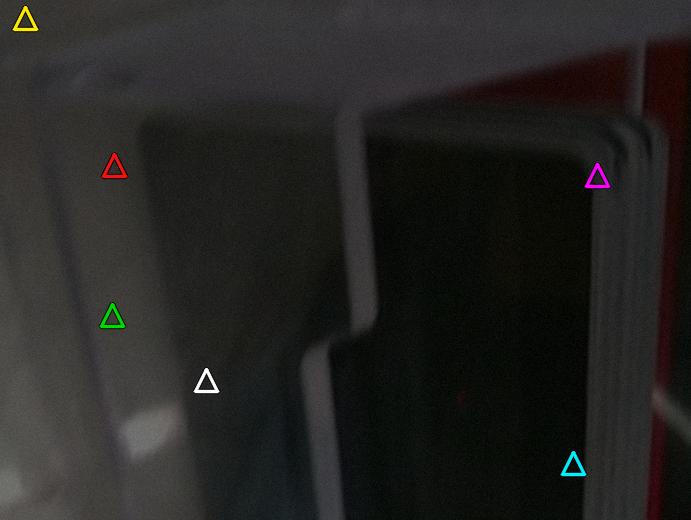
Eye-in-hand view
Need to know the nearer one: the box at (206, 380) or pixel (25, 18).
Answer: That's pixel (25, 18).
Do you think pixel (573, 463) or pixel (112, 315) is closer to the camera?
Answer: The nearer one is pixel (573, 463).
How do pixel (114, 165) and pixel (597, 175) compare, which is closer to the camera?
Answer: Pixel (597, 175), I think.
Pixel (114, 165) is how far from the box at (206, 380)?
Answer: Roughly 33 millimeters in a straight line.
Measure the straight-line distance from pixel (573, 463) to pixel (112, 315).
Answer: 62 millimeters or so.
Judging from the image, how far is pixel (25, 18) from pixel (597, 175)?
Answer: ~66 millimeters
